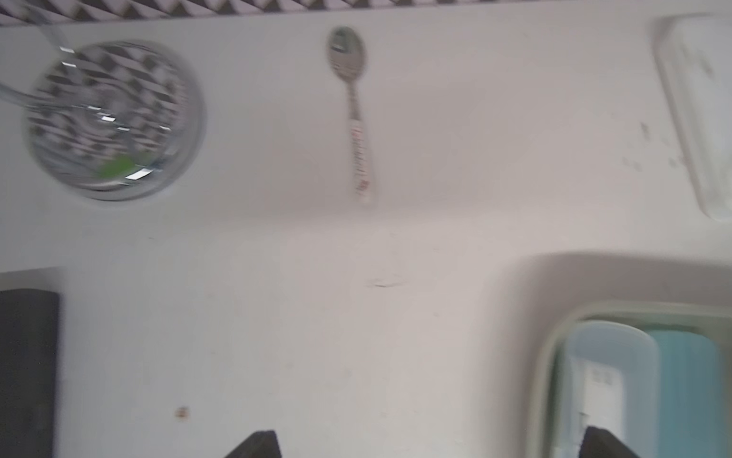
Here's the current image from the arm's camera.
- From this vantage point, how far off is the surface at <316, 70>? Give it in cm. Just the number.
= 36.0
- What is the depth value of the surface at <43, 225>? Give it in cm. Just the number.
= 33.3
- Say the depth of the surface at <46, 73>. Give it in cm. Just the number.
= 35.3
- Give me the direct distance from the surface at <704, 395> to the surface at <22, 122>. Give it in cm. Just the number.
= 68.0
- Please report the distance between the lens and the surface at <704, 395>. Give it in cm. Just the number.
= 23.5
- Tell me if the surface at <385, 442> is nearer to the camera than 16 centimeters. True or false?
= False
